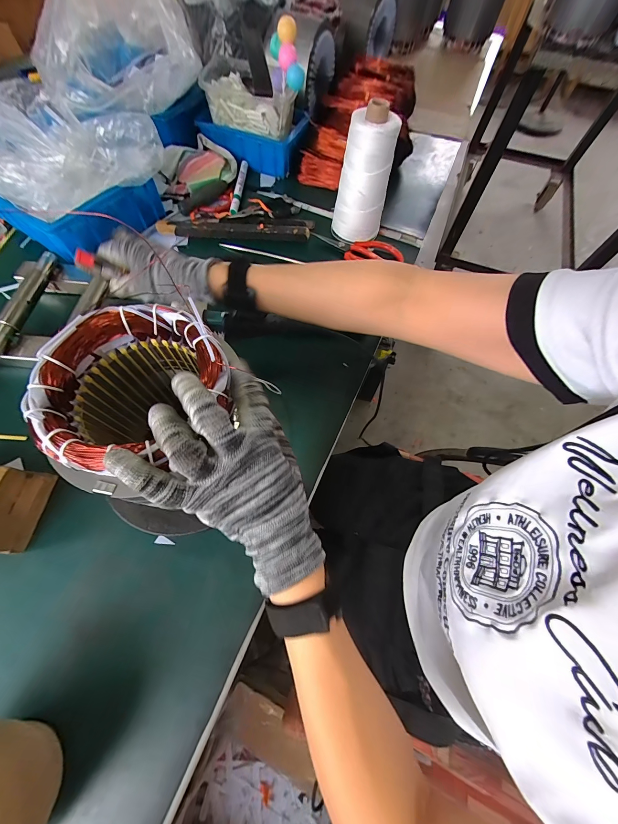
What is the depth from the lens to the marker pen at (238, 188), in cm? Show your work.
Edge pixels: (245, 160), (232, 216)
True size across the line of sight: about 11.0 cm
Apparent size = sqrt((245 - 232)^2 + (216 - 160)^2) = 57 px
Focal length: about 290 px
Depth = focal length * true size / apparent size = 290 * 11.0 / 57 = 56.0 cm
